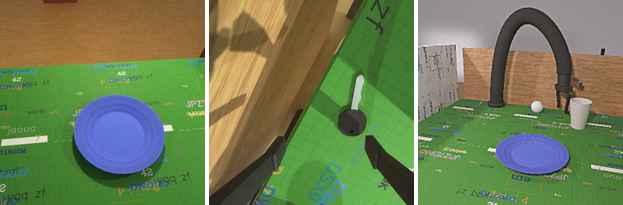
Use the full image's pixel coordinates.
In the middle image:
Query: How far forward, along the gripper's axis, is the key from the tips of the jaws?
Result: 0.8 centimetres
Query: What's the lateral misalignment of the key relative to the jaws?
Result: 2.5 centimetres to the right
